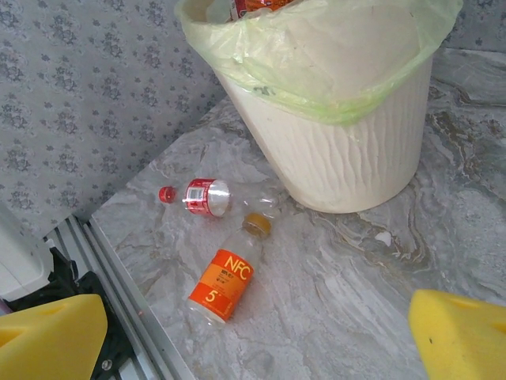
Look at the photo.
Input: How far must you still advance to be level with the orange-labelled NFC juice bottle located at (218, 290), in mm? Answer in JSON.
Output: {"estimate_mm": 222}
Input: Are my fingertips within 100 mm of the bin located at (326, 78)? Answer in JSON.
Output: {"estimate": false}
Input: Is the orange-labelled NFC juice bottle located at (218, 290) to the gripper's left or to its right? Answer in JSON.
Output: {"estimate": "left"}
